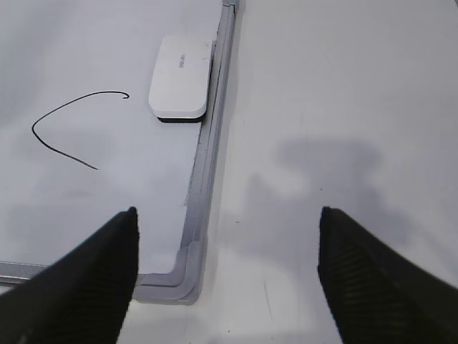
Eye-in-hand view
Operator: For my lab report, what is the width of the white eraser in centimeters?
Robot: 6.1
